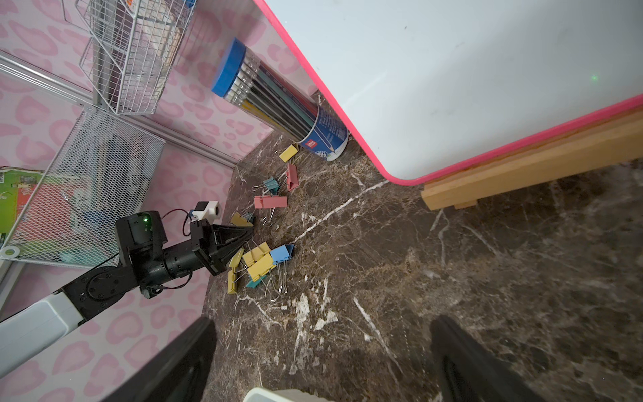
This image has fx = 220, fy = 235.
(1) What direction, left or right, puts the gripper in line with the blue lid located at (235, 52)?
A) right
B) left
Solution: B
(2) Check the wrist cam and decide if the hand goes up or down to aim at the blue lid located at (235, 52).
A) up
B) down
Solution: A
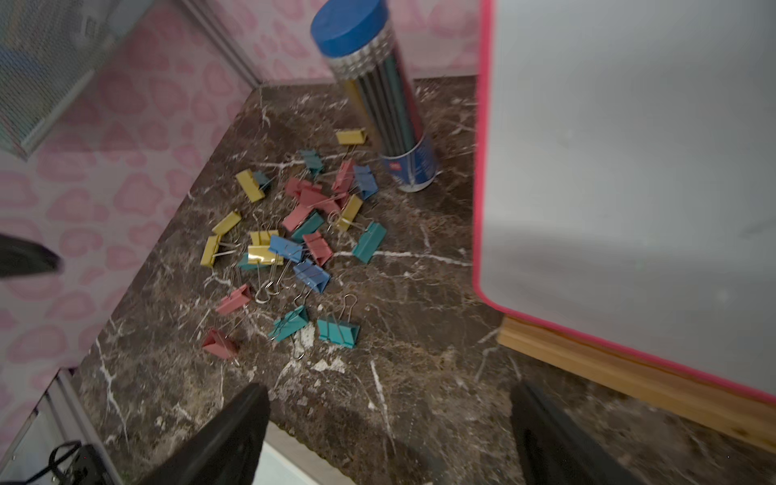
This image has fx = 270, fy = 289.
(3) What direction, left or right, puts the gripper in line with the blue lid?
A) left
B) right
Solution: A
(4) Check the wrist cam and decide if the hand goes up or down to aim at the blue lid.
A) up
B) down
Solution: A
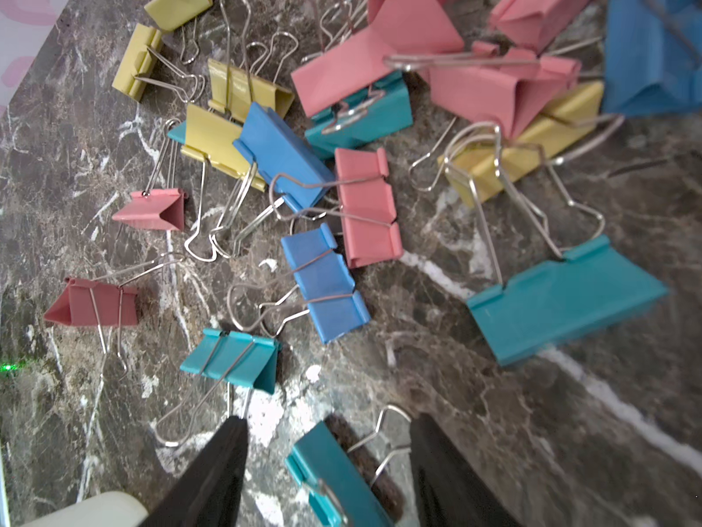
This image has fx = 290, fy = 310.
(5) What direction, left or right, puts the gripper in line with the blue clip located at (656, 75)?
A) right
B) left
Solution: A
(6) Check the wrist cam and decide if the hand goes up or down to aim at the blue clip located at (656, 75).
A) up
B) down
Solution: A
